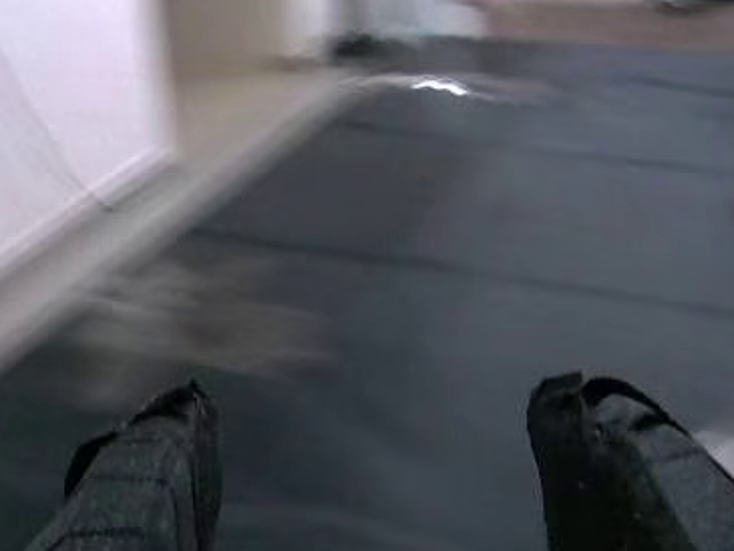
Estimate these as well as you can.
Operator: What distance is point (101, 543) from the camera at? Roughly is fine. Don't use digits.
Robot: seven centimetres
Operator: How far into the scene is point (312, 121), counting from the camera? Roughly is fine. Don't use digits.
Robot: sixty-one centimetres
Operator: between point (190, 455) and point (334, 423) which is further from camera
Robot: point (334, 423)
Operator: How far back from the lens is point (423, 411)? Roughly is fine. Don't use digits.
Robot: thirty centimetres
